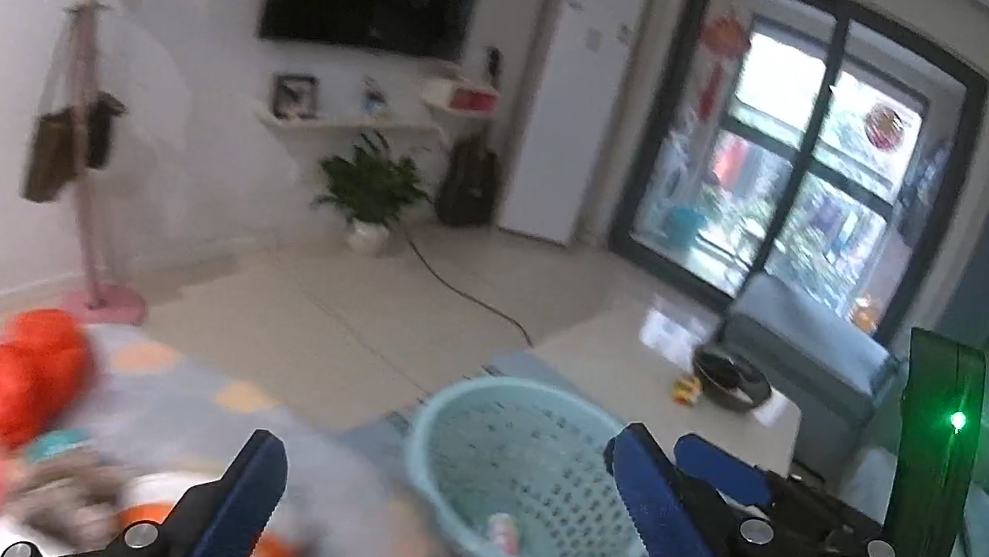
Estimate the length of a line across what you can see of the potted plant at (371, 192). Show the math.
Physical size ≈ 39.7 cm
Edge pixels: (335, 156), (398, 220)
Size in pixels = √((398 − 335)² + (220 − 156)²) = 90 px
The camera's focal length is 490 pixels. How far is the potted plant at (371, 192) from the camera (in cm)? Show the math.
Distance = focal length × physical size / size in pixels = 490 × 39.7 / 90 = 216.1 cm
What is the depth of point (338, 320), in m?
1.749
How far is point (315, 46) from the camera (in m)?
1.691
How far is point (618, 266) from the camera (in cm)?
294.5
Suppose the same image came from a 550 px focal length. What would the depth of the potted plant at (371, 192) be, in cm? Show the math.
Distance = focal length × physical size / size in pixels = 550 × 39.7 / 90 = 242.6 cm
